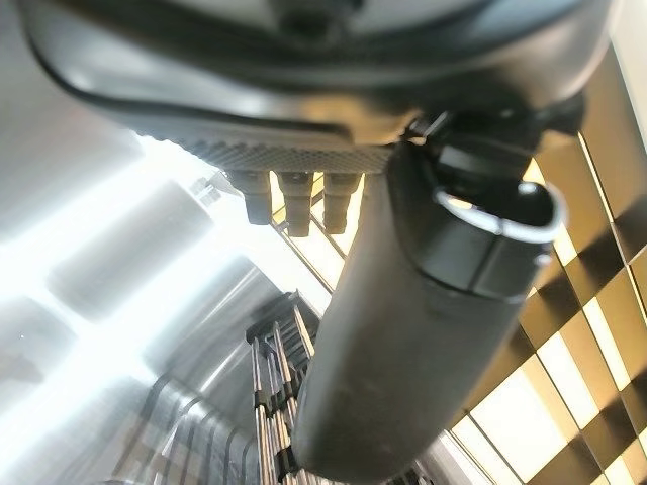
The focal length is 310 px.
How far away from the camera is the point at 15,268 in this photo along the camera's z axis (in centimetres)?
35.3

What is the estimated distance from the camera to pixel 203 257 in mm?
388

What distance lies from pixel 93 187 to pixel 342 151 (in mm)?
395

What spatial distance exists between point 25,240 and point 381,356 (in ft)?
1.54

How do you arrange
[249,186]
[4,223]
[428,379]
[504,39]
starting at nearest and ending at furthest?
[504,39], [428,379], [249,186], [4,223]

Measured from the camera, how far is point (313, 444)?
89 millimetres

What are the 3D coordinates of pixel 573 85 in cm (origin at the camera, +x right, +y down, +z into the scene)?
(3.5, -2.6, 4.6)

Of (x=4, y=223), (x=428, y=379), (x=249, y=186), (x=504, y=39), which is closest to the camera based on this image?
(x=504, y=39)

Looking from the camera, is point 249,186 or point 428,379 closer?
point 428,379

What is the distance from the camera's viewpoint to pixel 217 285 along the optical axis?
400 millimetres

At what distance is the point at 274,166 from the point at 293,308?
1.035ft

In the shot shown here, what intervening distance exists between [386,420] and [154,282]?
1.320 feet

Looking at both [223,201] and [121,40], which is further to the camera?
[223,201]

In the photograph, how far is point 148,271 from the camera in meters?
0.38

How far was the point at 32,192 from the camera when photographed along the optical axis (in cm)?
33.6

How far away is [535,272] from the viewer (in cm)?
4.9

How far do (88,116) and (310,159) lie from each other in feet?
1.25

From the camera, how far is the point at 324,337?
0.08 m

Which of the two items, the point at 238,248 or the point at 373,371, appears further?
the point at 238,248

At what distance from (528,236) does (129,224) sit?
42.1cm

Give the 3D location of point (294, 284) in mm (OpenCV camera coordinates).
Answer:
(-61, 40, 429)

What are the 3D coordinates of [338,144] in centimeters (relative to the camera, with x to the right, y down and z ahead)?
(0.0, -2.3, 6.2)

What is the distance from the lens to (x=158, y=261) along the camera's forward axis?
38.2 cm
